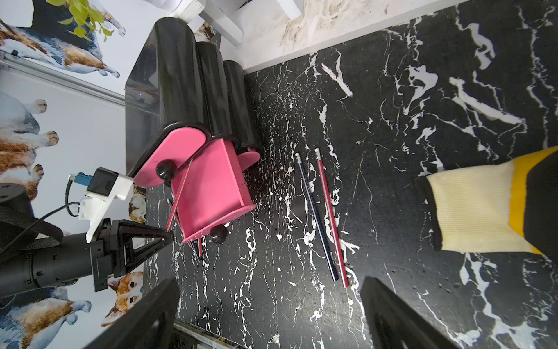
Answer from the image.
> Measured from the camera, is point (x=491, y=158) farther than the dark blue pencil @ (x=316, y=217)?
nope
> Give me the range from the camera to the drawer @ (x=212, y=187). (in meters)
around 0.356 m
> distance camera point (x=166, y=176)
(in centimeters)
around 31.0 cm
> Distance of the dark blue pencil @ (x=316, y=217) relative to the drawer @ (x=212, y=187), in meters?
around 0.190 m
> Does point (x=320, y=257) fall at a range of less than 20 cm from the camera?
nope
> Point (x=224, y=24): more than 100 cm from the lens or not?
nope
